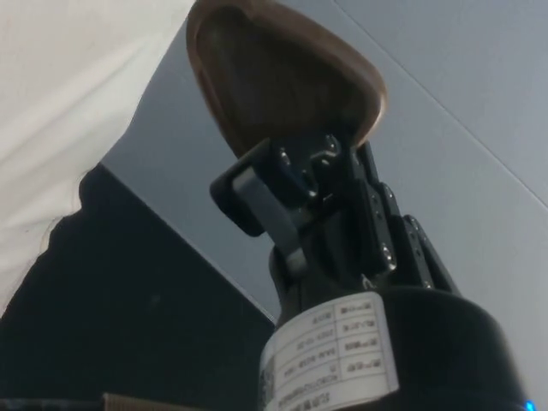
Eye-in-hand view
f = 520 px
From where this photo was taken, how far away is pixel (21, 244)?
I'd estimate 78.8 centimeters.
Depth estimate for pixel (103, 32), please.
About 50.8 centimeters from the camera.
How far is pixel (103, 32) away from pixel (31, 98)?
My estimate is 9.2 centimeters.
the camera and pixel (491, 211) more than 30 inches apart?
yes
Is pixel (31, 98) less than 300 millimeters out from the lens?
no
